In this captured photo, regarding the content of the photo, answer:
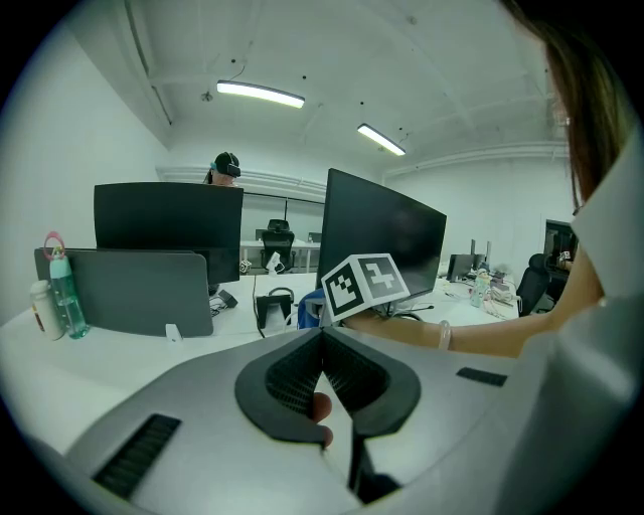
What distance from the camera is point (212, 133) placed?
2018 mm

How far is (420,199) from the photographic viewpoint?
3032 millimetres

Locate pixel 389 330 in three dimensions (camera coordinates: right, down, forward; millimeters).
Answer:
(87, 94, 171)

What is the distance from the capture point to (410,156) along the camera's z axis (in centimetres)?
299.2

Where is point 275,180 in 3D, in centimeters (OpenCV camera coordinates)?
(-88.8, -148.1, 271.2)

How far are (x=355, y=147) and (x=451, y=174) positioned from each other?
2.190 m

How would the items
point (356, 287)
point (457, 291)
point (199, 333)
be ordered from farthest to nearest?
1. point (457, 291)
2. point (199, 333)
3. point (356, 287)

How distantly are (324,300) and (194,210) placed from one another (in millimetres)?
525

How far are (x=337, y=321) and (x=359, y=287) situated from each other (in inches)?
2.32

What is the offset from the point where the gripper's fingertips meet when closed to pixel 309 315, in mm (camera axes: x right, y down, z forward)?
(-30, 60, 171)

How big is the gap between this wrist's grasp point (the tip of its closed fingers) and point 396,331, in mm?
111

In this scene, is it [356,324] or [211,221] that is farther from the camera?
[211,221]

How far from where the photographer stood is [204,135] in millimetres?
1968

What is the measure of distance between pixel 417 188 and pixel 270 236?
3.414 meters

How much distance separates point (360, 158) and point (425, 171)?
158.5cm

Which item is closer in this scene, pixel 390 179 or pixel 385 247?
pixel 385 247

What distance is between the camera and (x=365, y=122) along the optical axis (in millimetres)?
2301

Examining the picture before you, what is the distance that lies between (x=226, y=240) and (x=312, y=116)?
292.5 cm

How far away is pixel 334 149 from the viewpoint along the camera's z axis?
3.068 meters

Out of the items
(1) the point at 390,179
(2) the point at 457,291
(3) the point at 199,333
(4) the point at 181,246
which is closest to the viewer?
(3) the point at 199,333

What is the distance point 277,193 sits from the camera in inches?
122.33

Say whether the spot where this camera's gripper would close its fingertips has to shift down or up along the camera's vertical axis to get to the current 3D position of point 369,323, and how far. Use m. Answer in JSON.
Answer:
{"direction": "down", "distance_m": 0.035}

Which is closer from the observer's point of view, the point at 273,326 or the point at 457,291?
the point at 273,326

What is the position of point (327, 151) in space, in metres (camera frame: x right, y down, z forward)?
(0.150, -2.367, 3.015)

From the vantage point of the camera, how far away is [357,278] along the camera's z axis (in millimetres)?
166

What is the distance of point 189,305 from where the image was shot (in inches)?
12.47

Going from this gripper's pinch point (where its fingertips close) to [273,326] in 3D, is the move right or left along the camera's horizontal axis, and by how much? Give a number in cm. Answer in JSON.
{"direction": "left", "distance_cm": 16.7}
